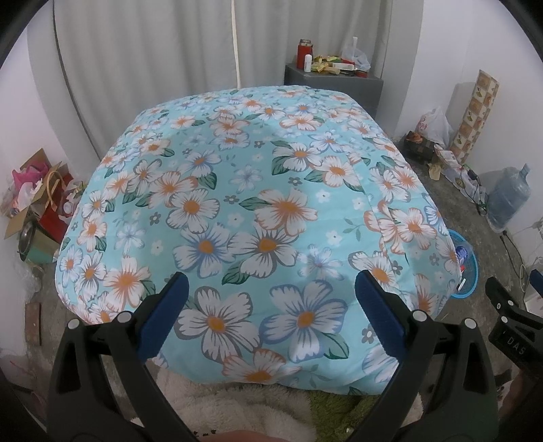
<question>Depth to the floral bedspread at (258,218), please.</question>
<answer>22.9 cm</answer>
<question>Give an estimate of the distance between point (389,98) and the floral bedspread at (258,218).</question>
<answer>143.5 cm</answer>
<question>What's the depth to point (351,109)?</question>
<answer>43.1 cm</answer>
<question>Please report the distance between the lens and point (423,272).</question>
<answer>19.0 cm</answer>
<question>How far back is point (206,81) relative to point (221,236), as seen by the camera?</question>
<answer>73.3 cm</answer>
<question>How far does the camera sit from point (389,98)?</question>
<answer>109.2 cm</answer>
